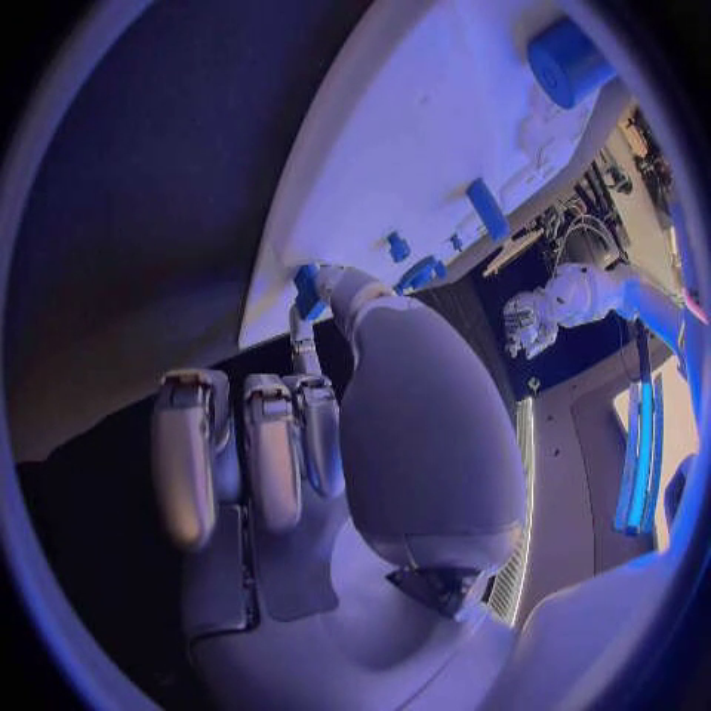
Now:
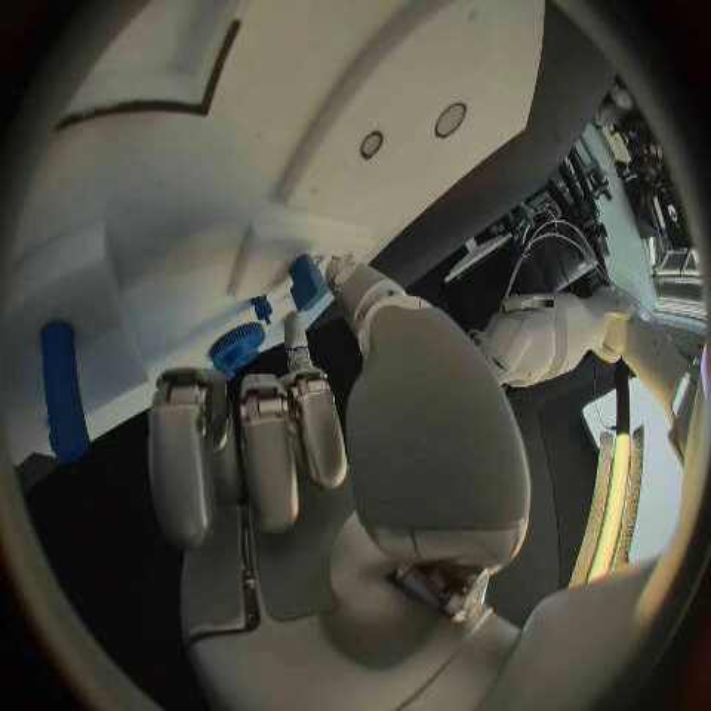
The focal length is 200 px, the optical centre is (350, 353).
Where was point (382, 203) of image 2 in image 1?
[513, 199]
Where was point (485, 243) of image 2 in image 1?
[519, 239]
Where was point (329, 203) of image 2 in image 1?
[508, 195]
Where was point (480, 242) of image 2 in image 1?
[515, 238]
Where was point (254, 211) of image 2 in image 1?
[496, 188]
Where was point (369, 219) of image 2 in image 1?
[505, 206]
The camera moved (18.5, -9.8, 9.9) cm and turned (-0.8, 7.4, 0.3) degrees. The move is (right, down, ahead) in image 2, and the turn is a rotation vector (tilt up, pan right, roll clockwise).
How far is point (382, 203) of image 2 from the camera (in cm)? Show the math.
Same point in image 1: (513, 199)
Lens distortion: too large to triangulate
Depth ≈ 12.7 cm
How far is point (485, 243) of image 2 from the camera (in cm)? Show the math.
Same point in image 1: (519, 239)
Lens distortion: too large to triangulate
Depth ≈ 118.9 cm
